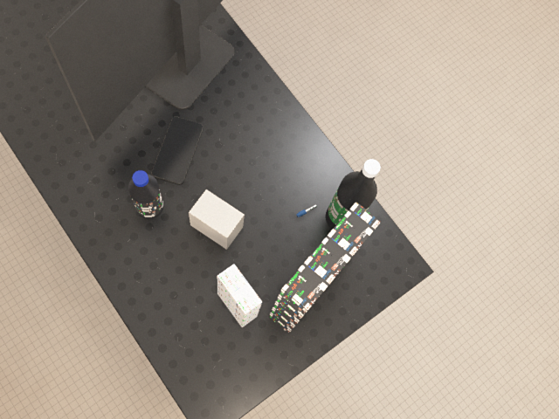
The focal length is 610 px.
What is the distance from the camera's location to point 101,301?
2.10 meters

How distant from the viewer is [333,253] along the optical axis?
1056 millimetres

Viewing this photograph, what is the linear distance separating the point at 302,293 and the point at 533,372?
148.2 centimetres

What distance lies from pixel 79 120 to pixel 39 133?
3.63 inches

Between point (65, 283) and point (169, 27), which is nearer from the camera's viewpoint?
point (169, 27)

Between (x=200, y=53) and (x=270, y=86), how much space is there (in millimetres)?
185

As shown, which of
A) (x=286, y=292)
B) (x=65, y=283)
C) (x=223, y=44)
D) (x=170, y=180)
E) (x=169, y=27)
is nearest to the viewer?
(x=286, y=292)

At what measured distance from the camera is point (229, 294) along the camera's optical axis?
1.17 metres

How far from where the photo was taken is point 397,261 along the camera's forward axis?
4.558ft

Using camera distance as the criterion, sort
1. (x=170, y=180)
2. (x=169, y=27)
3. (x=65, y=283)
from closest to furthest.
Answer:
1. (x=169, y=27)
2. (x=170, y=180)
3. (x=65, y=283)

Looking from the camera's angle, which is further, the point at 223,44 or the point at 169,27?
the point at 223,44

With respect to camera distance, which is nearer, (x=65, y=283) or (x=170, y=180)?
(x=170, y=180)

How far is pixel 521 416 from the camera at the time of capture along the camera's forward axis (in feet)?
6.91

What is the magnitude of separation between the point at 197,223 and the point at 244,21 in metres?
1.44

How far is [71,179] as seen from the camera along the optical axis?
1.38 m

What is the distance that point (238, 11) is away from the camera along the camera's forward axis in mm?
2527

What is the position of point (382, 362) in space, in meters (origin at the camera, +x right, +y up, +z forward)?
(0.355, -0.530, 2.123)

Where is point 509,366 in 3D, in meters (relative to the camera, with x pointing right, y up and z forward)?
(0.810, -0.552, 2.159)

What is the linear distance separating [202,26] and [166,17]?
0.27 m

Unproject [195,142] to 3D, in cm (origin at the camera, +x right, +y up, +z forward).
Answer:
(-19.6, 15.6, 142.8)

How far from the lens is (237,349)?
1.29m

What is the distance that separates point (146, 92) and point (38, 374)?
3.581ft

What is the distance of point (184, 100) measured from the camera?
1458 mm
